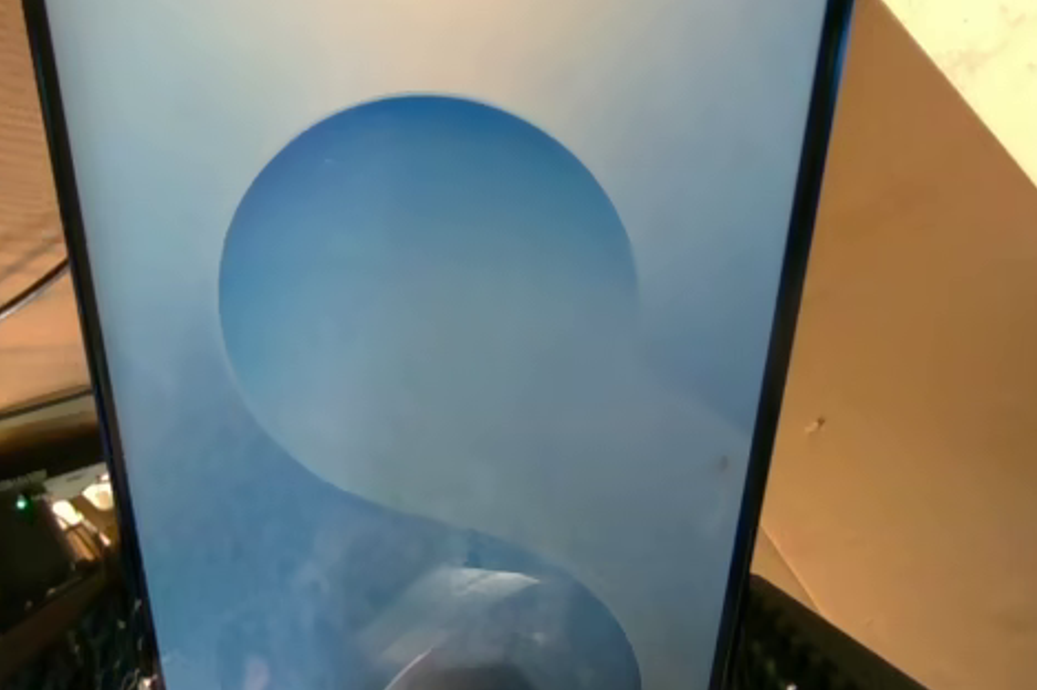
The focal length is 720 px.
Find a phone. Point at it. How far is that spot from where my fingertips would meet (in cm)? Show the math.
Where the fingertips would meet: pixel (429, 613), depth ≈ 9.5 cm
Phone: pixel (438, 173), depth ≈ 7.1 cm
Forward = object depth − fingertip depth = 7.1 − 9.5 = -2.4 cm
Right of the fingertips ≈ 0.1 cm
Down from the fingertips ≈ -5.2 cm
Total distance = √(forward² + right² + down²) = √((-2.4)² + 0.1² + (-5.2)²) = 5.7 cm
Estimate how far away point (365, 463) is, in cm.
8.2
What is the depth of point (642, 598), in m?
0.087
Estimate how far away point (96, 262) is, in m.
0.075
